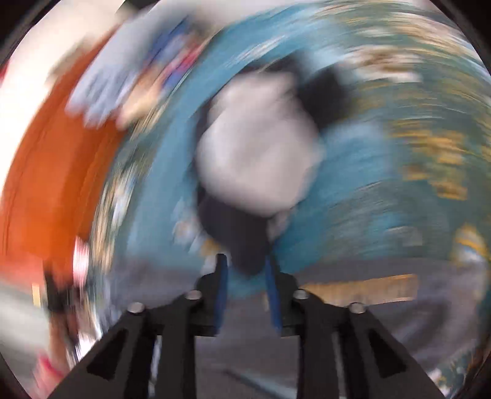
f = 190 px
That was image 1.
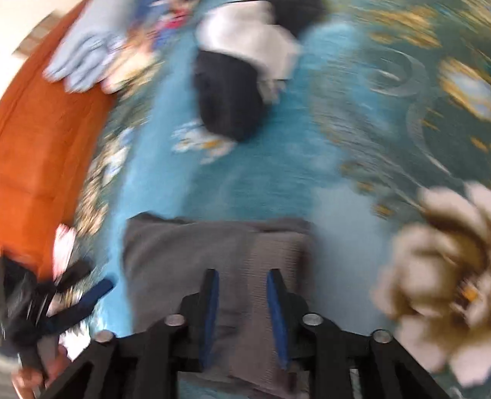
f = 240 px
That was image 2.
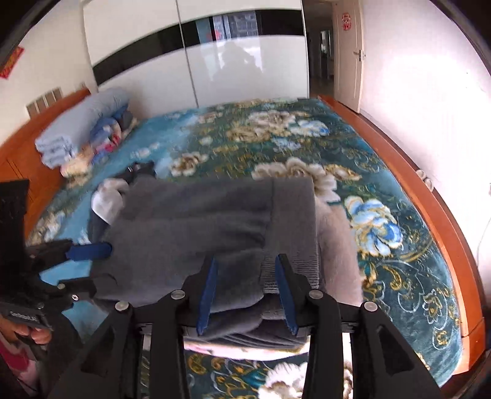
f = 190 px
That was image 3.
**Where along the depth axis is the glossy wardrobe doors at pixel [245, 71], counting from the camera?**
130.3 cm

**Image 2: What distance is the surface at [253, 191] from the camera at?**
28.9 cm

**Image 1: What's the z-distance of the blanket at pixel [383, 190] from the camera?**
18.2 cm

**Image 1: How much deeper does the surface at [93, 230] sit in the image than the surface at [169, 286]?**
38.2 cm

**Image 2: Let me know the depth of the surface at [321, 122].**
25.6 cm

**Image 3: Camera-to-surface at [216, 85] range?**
138.1 cm

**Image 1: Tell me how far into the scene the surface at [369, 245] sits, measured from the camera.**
17.5 cm

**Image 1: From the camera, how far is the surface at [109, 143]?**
80.0 cm

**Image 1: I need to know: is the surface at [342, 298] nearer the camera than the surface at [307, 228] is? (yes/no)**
yes

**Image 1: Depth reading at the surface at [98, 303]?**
52.6 cm

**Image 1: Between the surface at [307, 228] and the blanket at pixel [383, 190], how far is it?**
10.9 cm

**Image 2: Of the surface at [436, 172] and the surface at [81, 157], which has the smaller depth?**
the surface at [436, 172]

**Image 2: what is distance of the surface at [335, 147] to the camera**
23.5 cm

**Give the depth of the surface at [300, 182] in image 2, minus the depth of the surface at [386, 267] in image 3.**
-6.5 cm

